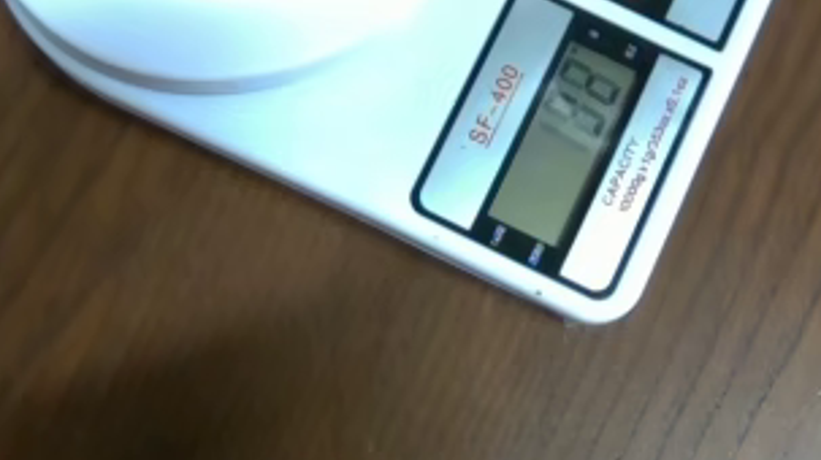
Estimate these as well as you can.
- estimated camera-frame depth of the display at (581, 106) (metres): 0.224
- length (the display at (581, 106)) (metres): 0.050
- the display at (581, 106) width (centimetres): 1.9
